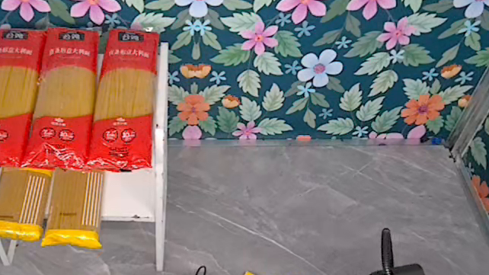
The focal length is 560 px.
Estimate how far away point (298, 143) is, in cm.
126.1
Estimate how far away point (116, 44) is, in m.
0.869
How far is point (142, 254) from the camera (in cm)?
105.9
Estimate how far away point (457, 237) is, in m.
1.084
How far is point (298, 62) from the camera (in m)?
1.114
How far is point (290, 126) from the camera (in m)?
1.241
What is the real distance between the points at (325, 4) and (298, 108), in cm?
24.8
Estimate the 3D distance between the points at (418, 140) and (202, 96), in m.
0.510
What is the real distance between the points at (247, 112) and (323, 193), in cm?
23.6
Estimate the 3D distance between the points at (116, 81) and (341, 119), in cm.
62.0
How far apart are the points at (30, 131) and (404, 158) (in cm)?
83.2
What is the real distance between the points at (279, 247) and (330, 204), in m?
0.156
